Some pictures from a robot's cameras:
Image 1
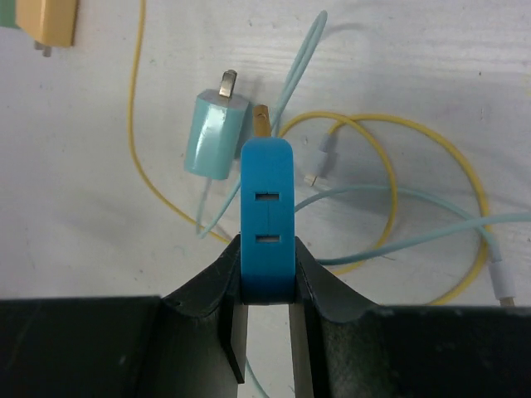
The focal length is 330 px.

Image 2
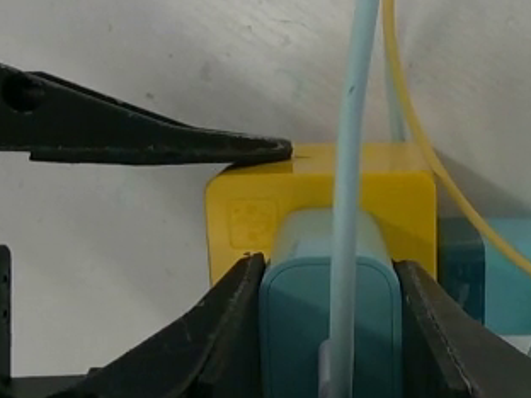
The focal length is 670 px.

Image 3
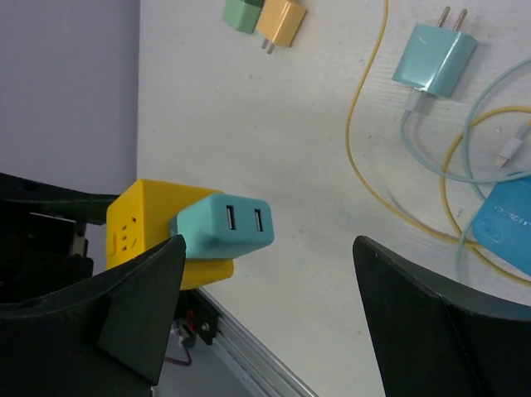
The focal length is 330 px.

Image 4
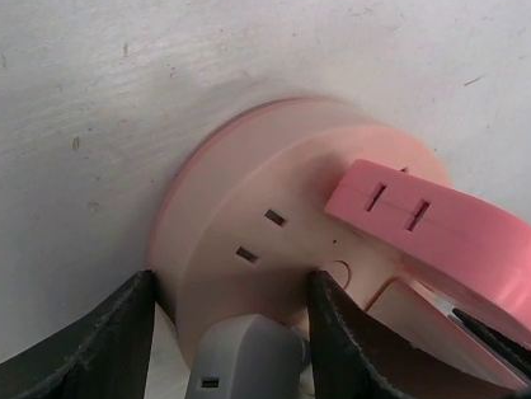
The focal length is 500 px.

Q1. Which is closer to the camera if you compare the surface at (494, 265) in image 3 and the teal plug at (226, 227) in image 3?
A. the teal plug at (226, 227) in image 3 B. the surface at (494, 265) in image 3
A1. A.

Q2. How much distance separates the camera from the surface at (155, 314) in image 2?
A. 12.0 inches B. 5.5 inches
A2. A.

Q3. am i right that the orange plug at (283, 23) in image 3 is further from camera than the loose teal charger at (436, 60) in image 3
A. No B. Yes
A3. B.

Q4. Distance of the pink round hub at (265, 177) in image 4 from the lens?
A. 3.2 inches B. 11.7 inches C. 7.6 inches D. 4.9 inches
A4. D.

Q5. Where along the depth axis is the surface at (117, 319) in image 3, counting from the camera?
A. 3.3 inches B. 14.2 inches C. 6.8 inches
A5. A.

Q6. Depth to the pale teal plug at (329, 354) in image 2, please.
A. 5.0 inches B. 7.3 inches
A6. A.

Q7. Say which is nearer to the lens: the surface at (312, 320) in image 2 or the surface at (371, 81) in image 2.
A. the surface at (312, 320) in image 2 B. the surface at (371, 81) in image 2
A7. A.

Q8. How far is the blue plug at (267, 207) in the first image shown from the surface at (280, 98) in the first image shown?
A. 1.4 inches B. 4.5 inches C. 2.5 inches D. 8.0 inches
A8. B.

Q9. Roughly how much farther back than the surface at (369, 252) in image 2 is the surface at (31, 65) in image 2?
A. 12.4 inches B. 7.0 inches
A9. B.

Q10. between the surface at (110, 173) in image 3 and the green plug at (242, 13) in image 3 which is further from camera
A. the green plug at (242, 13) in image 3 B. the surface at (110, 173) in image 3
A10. B.

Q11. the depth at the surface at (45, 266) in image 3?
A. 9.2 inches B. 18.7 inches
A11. A.

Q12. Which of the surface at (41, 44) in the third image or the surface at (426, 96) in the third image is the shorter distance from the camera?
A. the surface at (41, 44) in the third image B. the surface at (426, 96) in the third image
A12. B.

